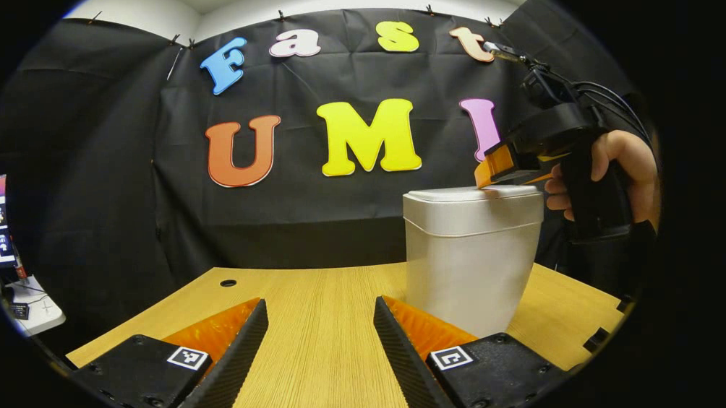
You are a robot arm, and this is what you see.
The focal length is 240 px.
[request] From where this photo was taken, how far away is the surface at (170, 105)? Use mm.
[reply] Approx. 598 millimeters.
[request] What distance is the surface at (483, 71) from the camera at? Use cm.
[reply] Approx. 72.5 centimeters.
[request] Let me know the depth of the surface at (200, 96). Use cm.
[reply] Approx. 65.0 centimeters.
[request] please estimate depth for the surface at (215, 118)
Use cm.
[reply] Approx. 67.6 centimeters.
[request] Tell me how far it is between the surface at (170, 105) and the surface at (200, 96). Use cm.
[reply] Approx. 14.1 centimeters.
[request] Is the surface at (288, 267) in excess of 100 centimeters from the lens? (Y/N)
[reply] N.
